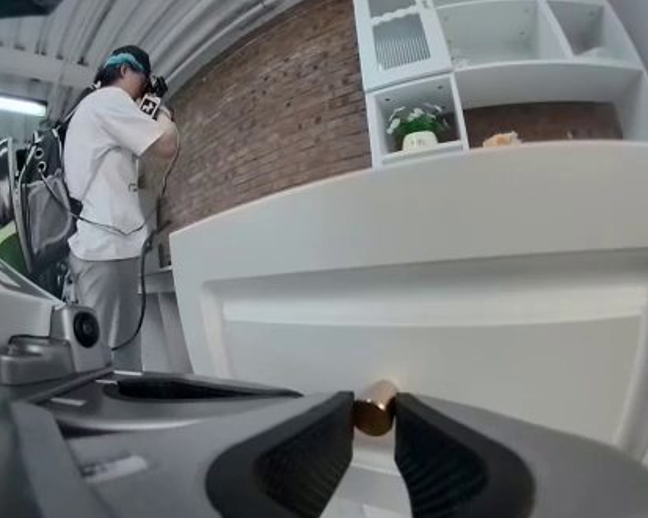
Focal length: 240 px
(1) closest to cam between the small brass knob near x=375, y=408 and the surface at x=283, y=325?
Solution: The small brass knob near x=375, y=408.
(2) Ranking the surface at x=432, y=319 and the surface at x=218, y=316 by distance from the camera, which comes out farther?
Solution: The surface at x=218, y=316.
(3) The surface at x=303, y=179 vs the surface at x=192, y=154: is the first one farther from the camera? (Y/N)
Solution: N.
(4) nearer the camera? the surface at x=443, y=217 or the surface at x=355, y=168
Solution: The surface at x=443, y=217.
